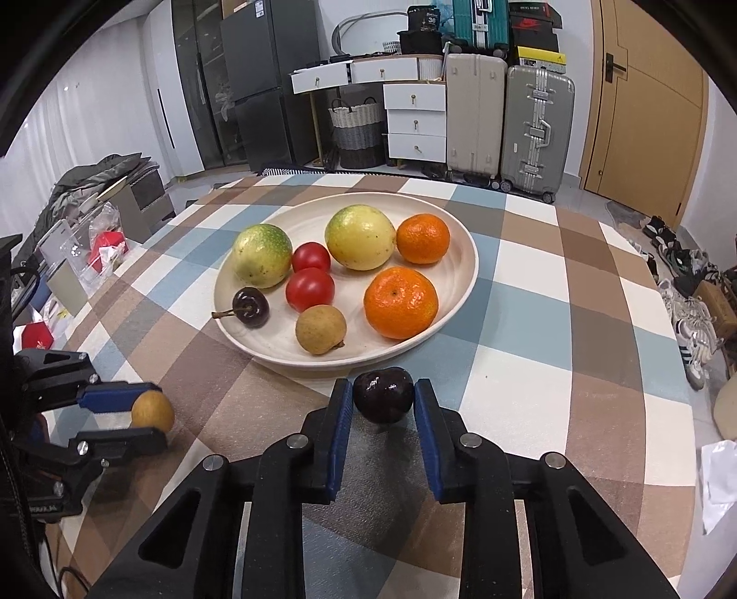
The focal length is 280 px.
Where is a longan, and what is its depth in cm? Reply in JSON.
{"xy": [320, 328], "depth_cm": 14.9}
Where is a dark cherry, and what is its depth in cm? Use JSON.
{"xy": [383, 395], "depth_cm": 11.5}
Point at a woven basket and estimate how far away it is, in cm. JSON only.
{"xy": [357, 132], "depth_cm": 146.2}
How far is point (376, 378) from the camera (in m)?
0.12
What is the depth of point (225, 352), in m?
0.17
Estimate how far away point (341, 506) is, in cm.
10.9
